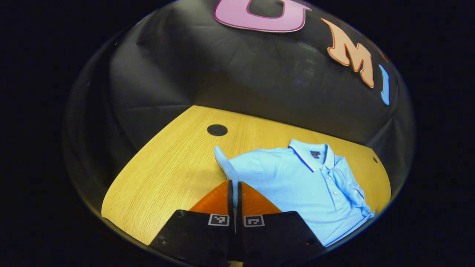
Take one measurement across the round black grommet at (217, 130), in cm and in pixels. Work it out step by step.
True size ≈ 5.1 cm
Opposite edges: (207, 130), (227, 130)
Size in pixels = 227 - 207 = 20 px
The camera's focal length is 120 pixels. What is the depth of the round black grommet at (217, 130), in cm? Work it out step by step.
Depth = focal length * true size / size in pixels = 120 * 5.1 / 20 = 30.6 cm
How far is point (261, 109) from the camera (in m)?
0.377
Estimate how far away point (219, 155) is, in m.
0.181
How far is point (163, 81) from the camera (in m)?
0.300
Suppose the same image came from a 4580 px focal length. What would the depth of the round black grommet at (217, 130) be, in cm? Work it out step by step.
Depth = focal length * true size / size in pixels = 4580 * 5.1 / 20 = 1167.9 cm
